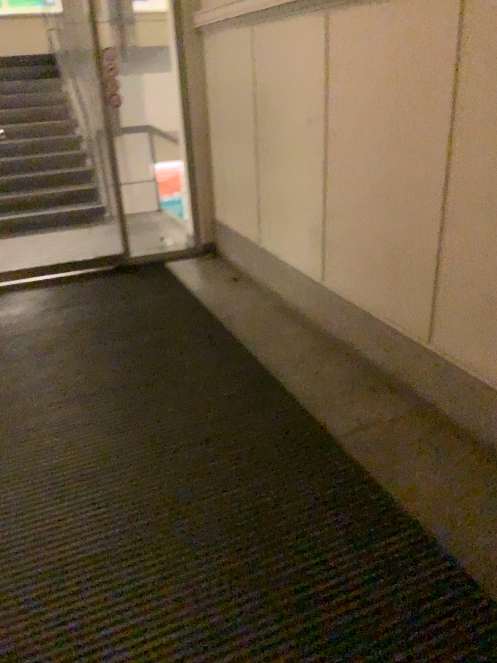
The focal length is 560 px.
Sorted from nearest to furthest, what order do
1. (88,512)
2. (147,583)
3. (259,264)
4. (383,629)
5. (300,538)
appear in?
1. (383,629)
2. (147,583)
3. (300,538)
4. (88,512)
5. (259,264)

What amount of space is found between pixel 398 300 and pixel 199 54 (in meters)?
2.95

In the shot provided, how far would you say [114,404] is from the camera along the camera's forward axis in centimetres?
271

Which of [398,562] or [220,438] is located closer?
[398,562]

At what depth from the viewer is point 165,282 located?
4.27 metres

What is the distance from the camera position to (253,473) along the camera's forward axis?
2.19 m

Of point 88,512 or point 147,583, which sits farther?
point 88,512

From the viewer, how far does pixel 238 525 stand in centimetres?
193

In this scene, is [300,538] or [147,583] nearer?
[147,583]

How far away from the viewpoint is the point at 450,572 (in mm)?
1707

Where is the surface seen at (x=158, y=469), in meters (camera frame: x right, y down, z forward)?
(-0.36, 0.58, 2.24)

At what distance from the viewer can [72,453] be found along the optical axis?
2363 mm

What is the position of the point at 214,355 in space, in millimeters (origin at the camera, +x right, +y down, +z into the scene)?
(-183, 172, 3129)

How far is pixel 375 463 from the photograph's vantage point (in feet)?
7.19

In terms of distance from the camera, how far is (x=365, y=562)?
5.78ft

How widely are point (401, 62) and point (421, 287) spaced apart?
2.96 feet

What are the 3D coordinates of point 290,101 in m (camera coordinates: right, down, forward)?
(0.24, -1.25, 3.11)

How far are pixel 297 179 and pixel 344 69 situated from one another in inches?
29.7

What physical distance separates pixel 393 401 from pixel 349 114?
4.46 ft

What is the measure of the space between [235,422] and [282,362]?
58cm

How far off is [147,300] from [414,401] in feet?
6.83

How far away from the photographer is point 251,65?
3.48 metres

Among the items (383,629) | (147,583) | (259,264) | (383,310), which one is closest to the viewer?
(383,629)
